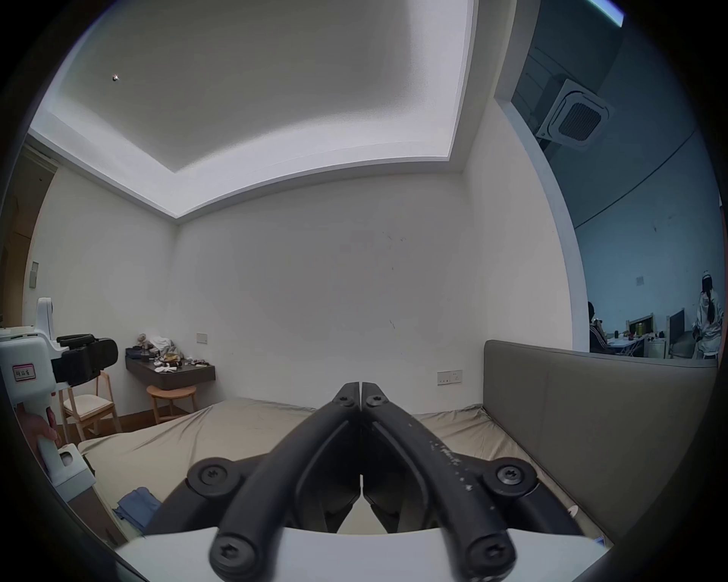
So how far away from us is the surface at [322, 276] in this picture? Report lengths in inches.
62.5in
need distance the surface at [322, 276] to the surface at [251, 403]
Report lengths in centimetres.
118.5cm
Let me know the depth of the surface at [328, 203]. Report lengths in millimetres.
1691mm
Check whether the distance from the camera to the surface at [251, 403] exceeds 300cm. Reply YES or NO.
NO
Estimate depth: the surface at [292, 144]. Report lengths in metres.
1.554m
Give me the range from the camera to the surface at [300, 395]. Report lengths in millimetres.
1471mm
